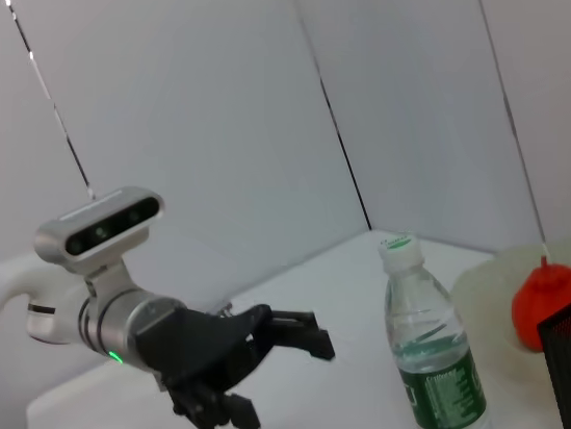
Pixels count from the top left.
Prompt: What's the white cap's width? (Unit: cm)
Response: 3.0

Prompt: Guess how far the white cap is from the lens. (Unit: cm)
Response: 47.0

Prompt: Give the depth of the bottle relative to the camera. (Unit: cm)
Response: 47.2

